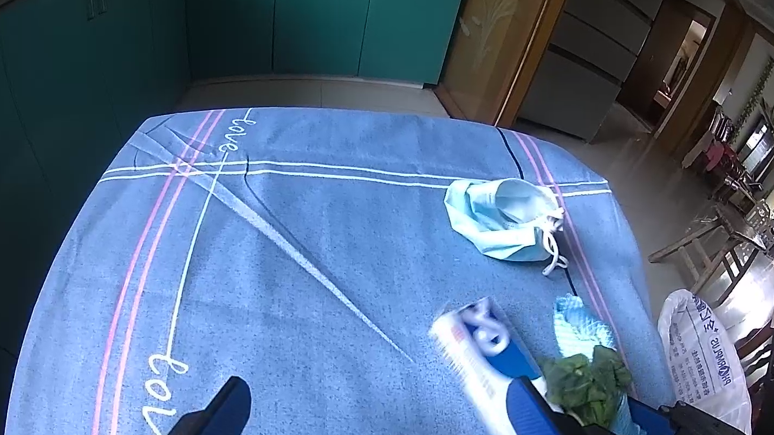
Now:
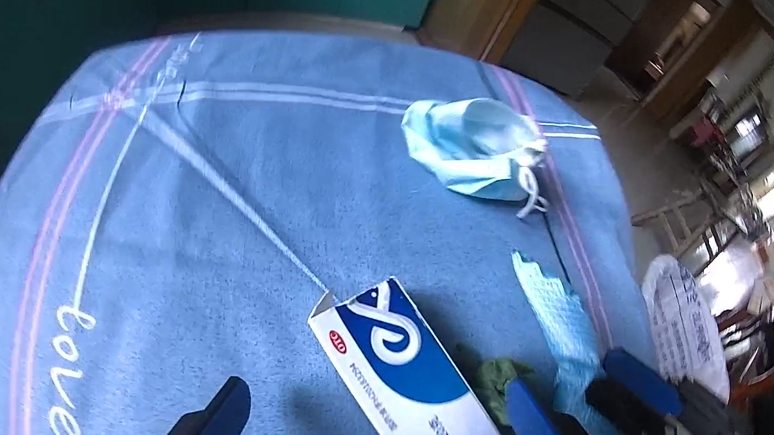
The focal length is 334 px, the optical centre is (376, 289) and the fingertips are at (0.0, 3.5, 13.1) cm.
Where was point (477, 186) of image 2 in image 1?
[508, 252]
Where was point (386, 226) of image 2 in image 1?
[437, 290]
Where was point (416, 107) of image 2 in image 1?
[455, 186]
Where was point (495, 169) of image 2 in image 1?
[522, 237]
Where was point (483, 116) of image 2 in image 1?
[511, 192]
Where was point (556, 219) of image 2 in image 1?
[576, 273]
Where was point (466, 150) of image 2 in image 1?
[498, 221]
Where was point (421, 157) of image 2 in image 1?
[461, 229]
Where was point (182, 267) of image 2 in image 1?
[270, 326]
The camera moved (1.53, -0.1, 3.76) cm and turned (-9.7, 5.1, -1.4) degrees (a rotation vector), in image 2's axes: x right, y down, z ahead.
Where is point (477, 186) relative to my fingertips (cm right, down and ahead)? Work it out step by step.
In image 1: (508, 252)
Lens distortion: too large to triangulate
Depth ≈ 18.0 cm
Right of the camera ≈ 5.8 cm
Down from the camera ≈ -5.9 cm
From the fingertips = (right, down, depth) - fingertips = (5.8, -5.9, 18.0) - (0.0, 3.5, 13.1) = (5.8, -9.4, 4.9) cm
If I closed now, would that point be between the fingertips? no
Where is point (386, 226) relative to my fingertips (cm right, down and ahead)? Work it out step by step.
In image 1: (437, 290)
Lens distortion: small
Corrected for the turn = (437, 290) rotated by (9.7, -5.1, 1.4) degrees = (408, 234)
Disparity in x = 408 - 386 = 22 px
Pixels from centre = 408 - 376 = 32 px
Depth = (focal length * move right - pixels from centre * move ahead) / disparity = (334 * 1.53 - 32 * 3.76) / 22 = (511.02 - 120.32) / 22 = 390.7 / 22 = 17.8 cm
Right of the camera = (x - centre x) * depth / focal length = (386 - 376) * 17.8 / 334 = 0.5 cm
Down from the camera = (y - centre y) * depth / focal length = (226 - 289) * 17.8 / 334 = -3.4 cm
From the fingertips = (right, down, depth) - fingertips = (0.5, -3.4, 17.8) - (0.0, 3.5, 13.1) = (0.5, -6.9, 4.7) cm
If I closed now, would that point be between the fingertips? no
